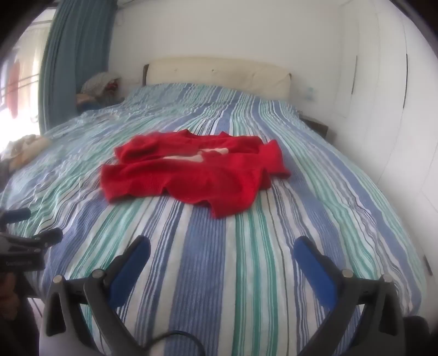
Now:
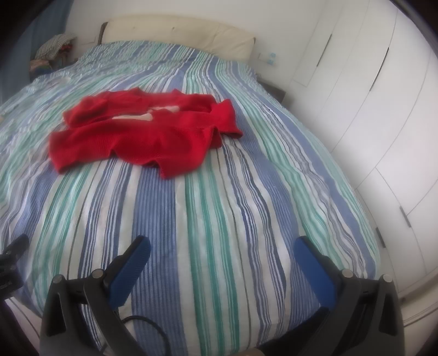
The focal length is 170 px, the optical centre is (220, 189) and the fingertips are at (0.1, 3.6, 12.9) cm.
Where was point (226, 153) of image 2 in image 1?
[275, 193]
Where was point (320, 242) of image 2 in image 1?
[367, 277]
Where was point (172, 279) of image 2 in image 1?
[215, 313]
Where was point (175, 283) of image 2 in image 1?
[217, 316]
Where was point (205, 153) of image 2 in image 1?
[255, 194]
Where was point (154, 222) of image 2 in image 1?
[203, 257]
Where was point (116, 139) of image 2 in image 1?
[167, 178]
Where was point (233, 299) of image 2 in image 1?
[274, 336]
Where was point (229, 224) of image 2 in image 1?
[277, 262]
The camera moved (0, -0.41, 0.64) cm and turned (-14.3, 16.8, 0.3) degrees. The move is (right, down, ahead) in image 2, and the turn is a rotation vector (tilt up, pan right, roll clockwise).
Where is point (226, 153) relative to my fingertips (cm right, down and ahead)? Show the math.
In image 1: (275, 193)
Lens distortion: small
With the camera's turn undone = (275, 193) rotated by (14.3, -16.8, -0.3) degrees = (224, 150)
Shift in y = 150 - 153 = -3 px, too small to triangulate
Depth ≈ 32.4 cm
Right of the camera = (x - centre x) * depth / focal length = (226 - 220) * 32.4 / 170 = 1.1 cm
Down from the camera = (y - centre y) * depth / focal length = (153 - 189) * 32.4 / 170 = -6.9 cm
From the fingertips = (right, down, depth) - fingertips = (1.1, -6.9, 32.4) - (0.1, 3.6, 12.9) = (1.0, -10.5, 19.5) cm
Would the fingertips close on that exact spot? no
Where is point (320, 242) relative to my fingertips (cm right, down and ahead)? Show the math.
In image 1: (367, 277)
Lens distortion: too large to triangulate
Depth ≈ 24.1 cm
Right of the camera ≈ 17.1 cm
Down from the camera ≈ 9.1 cm
From the fingertips = (right, down, depth) - fingertips = (17.1, 9.1, 24.1) - (0.1, 3.6, 12.9) = (17.0, 5.5, 11.2) cm
Would the fingertips close on that exact spot? no
